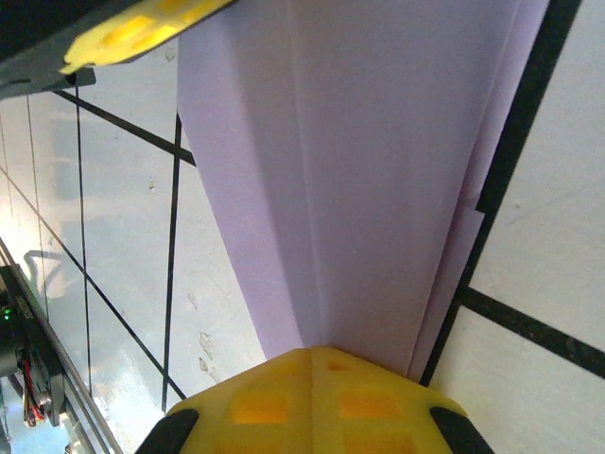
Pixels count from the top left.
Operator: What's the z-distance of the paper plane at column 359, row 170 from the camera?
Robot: 7.4 centimeters.
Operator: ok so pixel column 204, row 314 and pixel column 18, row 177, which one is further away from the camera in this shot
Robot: Pixel column 18, row 177.
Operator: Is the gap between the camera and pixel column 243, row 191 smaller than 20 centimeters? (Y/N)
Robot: Y.
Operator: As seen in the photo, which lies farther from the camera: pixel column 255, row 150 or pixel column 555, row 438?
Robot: Pixel column 255, row 150.
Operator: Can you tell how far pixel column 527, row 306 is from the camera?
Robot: 6.0 centimeters.
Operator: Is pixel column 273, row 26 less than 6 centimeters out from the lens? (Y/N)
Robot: N.
